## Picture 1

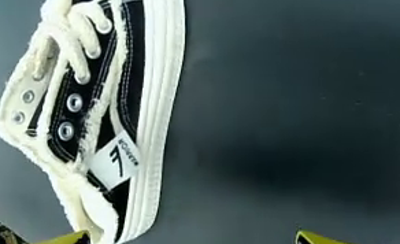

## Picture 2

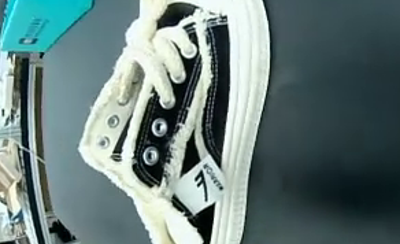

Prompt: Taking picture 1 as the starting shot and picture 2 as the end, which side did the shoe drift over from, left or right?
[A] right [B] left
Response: [B] left

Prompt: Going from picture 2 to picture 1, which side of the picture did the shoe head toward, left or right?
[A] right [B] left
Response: [B] left

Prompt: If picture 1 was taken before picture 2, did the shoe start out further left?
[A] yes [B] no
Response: [A] yes

